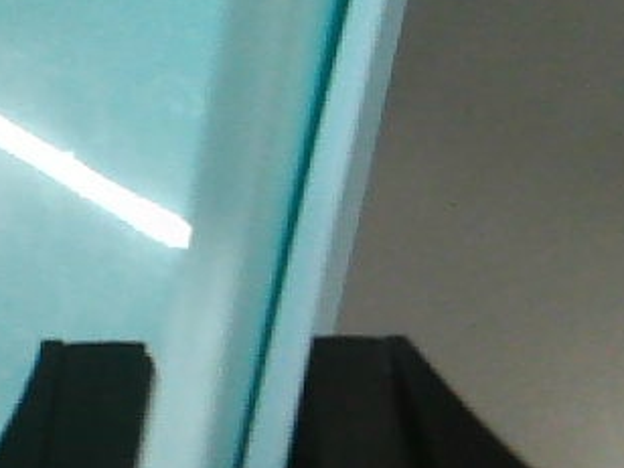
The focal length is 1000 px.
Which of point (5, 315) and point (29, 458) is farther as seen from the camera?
point (5, 315)

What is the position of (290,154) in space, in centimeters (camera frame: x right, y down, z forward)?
(-0.2, -0.9, 11.6)

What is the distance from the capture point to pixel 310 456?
98mm

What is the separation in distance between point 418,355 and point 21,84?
0.137m

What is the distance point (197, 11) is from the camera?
0.733 ft

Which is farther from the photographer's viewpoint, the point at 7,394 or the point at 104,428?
the point at 7,394

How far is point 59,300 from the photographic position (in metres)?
0.224

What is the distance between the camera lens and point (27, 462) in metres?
0.091

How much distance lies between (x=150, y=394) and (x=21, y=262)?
12.7cm

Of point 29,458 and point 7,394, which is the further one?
point 7,394

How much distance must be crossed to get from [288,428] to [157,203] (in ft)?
0.421

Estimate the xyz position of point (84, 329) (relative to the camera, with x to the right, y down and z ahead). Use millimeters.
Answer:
(-51, 21, 224)

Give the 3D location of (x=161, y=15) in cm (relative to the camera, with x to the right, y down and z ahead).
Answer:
(-3.4, -4.9, 22.1)

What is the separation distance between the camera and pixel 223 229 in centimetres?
11.2

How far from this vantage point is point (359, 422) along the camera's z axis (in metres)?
0.101

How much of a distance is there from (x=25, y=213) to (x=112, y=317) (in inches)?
1.19

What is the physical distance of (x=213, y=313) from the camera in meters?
0.110

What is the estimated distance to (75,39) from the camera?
21.7 cm

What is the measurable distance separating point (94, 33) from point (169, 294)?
61 mm

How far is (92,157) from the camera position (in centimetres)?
22.2
